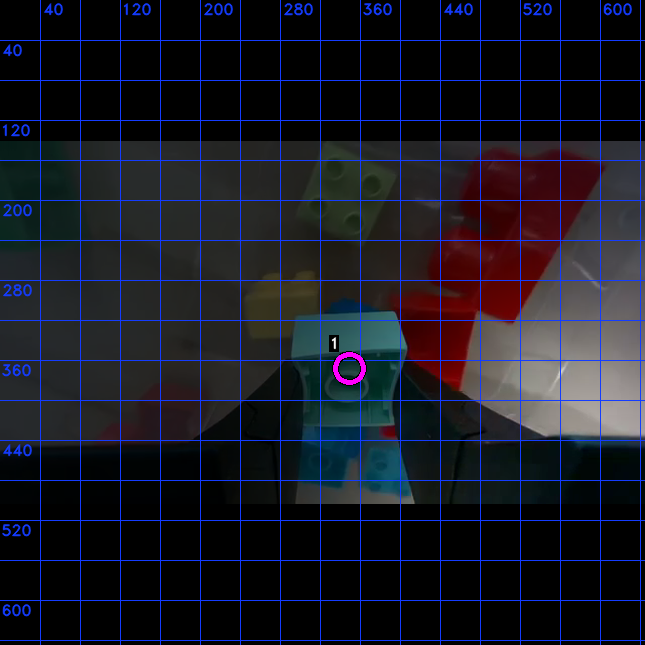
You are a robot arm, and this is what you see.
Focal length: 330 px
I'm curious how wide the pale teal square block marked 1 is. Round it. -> 0.03 meters.
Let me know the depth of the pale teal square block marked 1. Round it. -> 0.09 meters.
